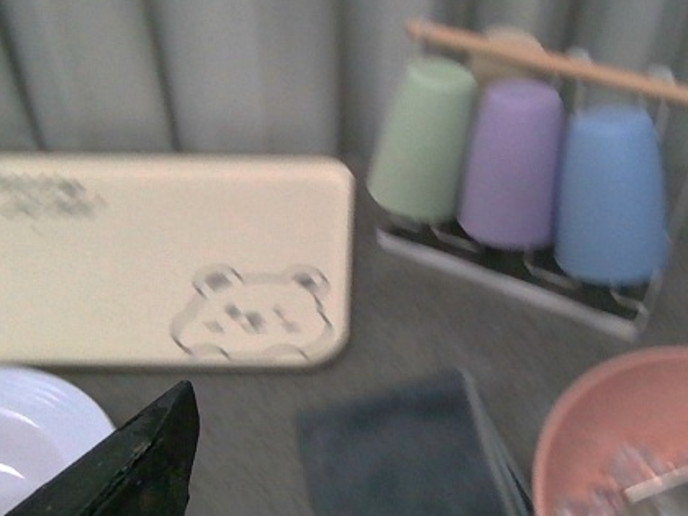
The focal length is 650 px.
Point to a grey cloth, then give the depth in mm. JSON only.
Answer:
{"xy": [410, 495], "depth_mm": 381}

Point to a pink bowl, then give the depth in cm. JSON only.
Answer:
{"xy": [629, 410], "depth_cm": 35.3}

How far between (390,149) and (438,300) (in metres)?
0.125

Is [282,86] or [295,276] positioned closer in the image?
[295,276]

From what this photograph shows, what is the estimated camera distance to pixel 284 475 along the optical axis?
399 millimetres

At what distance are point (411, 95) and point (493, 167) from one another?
0.263 feet

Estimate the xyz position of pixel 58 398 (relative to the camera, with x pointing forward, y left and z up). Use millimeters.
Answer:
(418, 175, -87)

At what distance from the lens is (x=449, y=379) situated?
0.434 m

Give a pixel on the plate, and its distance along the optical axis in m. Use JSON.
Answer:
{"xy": [9, 425], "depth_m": 0.416}

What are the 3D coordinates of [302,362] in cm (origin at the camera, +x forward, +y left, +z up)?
(46.4, 2.9, -7.4)

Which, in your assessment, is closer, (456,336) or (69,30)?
(456,336)

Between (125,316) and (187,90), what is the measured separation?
0.895 feet

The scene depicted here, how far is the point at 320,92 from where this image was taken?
0.671 meters

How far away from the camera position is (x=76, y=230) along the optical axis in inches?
23.37

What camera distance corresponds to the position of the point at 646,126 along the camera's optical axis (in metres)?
0.409

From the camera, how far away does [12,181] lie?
25.88 inches

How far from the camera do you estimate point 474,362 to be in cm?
46.7

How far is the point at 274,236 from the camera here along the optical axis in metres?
0.584

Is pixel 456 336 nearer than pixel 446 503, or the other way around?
pixel 446 503

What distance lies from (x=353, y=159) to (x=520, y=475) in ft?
1.333
